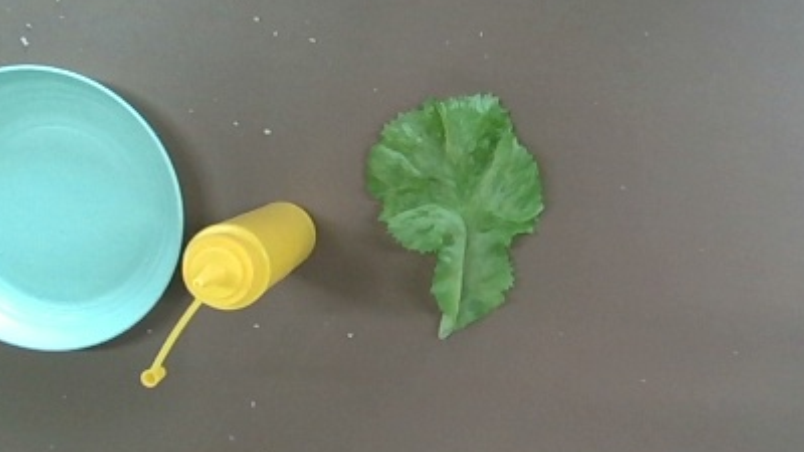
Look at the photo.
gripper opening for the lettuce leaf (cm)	11.0
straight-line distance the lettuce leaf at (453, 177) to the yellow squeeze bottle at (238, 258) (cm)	18.2
